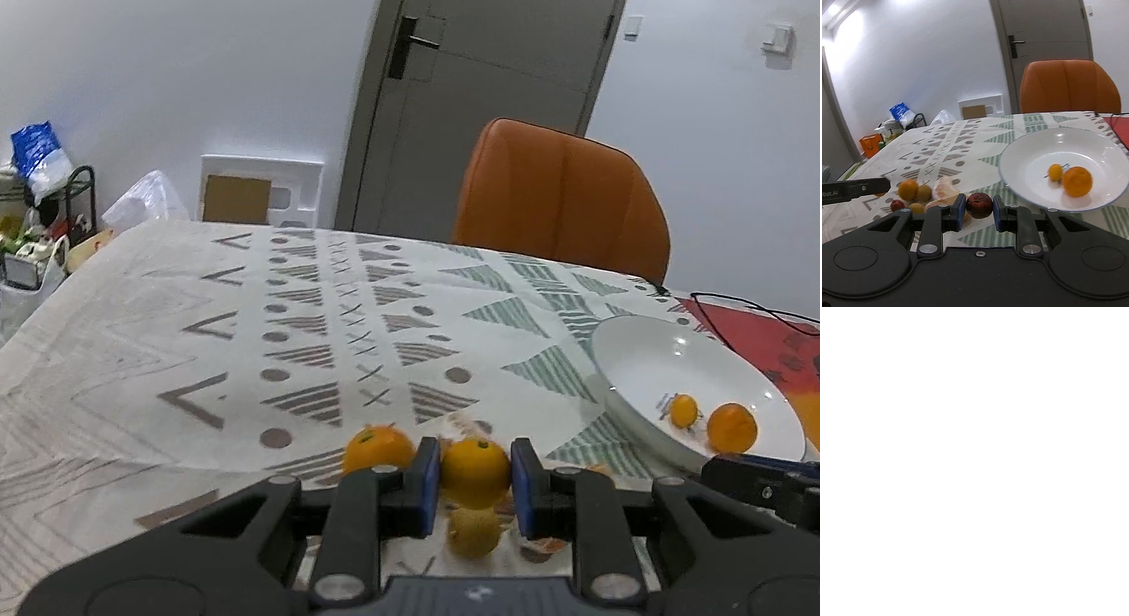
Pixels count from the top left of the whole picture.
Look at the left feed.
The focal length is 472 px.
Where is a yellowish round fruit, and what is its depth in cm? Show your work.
Position in the image: (476, 532)
Edge pixels: (446, 532), (502, 533)
Size in pixels = √((502 − 446)² + (533 − 532)²) = 56 px
Real size ≈ 2.6 cm
Depth = focal length × real size ÷ size in pixels = 472 × 2.6 ÷ 56 = 21.9 cm
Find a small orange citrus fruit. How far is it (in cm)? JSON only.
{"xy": [476, 467], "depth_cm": 13.1}
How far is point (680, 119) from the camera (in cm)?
123.5
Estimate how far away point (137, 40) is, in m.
1.05
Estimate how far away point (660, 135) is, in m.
1.33
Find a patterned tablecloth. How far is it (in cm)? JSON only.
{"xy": [168, 320], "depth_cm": 29.7}
